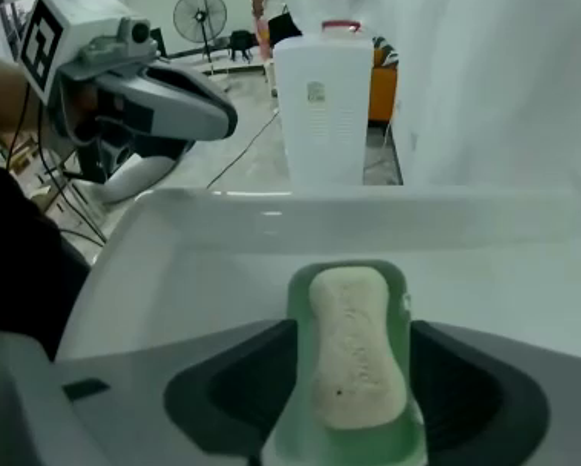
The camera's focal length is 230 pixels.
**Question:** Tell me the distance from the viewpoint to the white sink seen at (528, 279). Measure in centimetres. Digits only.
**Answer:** 12.8

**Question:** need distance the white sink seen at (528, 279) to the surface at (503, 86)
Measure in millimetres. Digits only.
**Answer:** 424

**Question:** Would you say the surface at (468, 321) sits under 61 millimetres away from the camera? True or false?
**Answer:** False.

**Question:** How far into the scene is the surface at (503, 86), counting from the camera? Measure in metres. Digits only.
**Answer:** 0.275

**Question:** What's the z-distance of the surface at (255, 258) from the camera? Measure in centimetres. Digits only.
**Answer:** 19.7

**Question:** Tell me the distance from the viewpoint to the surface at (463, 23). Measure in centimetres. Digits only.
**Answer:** 36.7

